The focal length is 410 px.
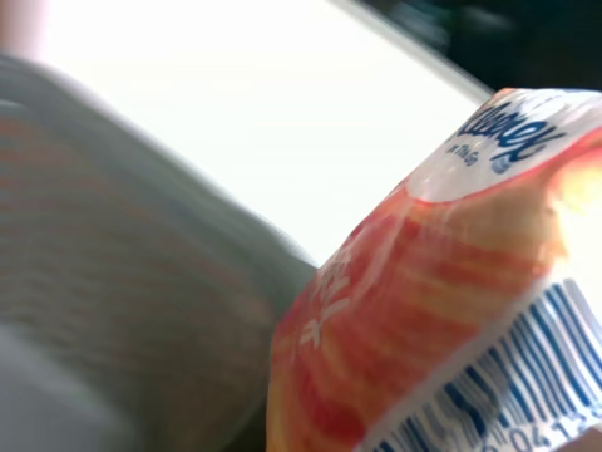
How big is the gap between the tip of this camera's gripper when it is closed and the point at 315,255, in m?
0.596

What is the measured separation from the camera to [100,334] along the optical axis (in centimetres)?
35.1

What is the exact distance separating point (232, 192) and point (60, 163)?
38.1 cm

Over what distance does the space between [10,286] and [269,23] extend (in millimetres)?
404

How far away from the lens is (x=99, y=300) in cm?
33.8

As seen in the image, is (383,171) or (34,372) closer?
(34,372)

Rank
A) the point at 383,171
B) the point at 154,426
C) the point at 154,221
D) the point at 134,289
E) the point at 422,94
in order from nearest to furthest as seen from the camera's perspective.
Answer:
the point at 154,221 → the point at 134,289 → the point at 154,426 → the point at 422,94 → the point at 383,171

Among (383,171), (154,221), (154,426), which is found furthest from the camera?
(383,171)

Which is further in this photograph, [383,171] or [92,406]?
[383,171]

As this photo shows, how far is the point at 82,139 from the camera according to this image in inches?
10.91

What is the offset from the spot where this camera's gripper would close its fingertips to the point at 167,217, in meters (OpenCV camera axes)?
(-0.096, -0.039, 0.186)

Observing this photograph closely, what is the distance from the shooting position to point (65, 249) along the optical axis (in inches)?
12.78

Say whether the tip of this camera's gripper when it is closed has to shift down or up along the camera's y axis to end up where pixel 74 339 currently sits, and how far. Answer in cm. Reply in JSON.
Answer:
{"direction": "down", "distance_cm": 6.4}

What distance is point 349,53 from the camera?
1.692 ft

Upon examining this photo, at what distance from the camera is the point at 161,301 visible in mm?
314

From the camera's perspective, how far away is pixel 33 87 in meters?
0.273

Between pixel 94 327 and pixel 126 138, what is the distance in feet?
0.554

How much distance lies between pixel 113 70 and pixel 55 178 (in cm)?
38.0

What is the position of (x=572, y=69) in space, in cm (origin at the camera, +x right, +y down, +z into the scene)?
(34.8, -20.0, 49.1)

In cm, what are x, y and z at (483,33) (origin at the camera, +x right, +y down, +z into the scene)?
(23.3, -24.6, 50.0)

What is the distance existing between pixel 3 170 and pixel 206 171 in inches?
14.46

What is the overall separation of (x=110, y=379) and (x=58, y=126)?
21.6cm

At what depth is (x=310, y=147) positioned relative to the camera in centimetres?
59.2

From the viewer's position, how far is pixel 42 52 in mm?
618

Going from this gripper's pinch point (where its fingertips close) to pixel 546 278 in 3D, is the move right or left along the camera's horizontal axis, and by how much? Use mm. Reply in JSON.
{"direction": "right", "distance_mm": 22}

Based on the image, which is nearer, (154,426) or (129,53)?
(154,426)

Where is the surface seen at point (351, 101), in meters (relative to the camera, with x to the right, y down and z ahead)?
(0.069, -0.168, 0.544)
